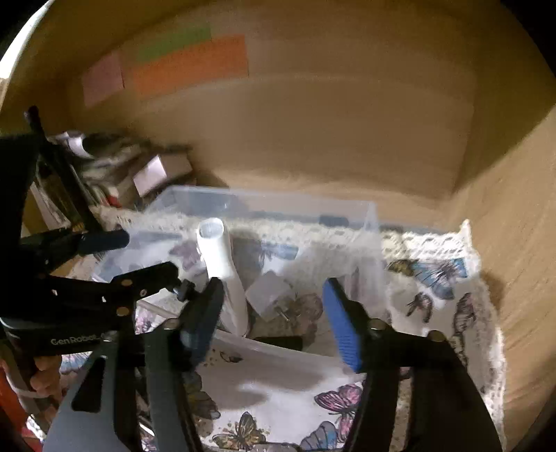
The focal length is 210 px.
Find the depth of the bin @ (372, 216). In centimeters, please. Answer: 18.9 cm
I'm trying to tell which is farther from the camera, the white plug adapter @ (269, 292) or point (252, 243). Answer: point (252, 243)
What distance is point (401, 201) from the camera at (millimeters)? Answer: 289 mm
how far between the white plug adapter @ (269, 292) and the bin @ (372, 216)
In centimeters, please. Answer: 11.9 cm
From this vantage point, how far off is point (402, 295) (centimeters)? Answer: 19.7 cm
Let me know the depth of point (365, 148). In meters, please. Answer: 0.257 m
